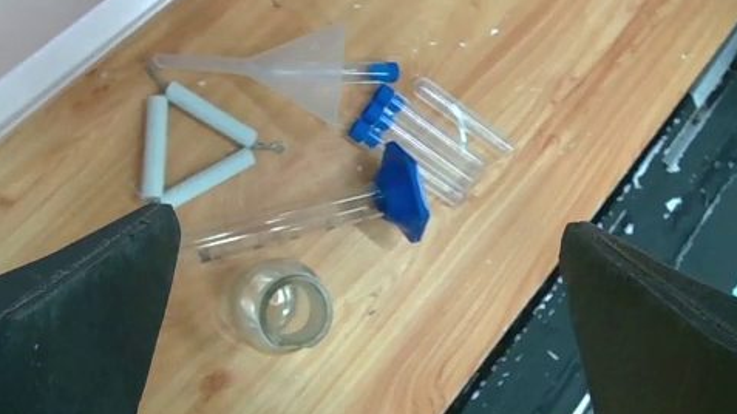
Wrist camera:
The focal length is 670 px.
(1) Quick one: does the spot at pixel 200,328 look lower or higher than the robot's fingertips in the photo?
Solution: Lower.
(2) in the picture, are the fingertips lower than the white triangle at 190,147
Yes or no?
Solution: Yes.
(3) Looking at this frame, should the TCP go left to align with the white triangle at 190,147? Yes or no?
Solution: yes
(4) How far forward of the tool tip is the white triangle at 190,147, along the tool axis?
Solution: About 148 mm.
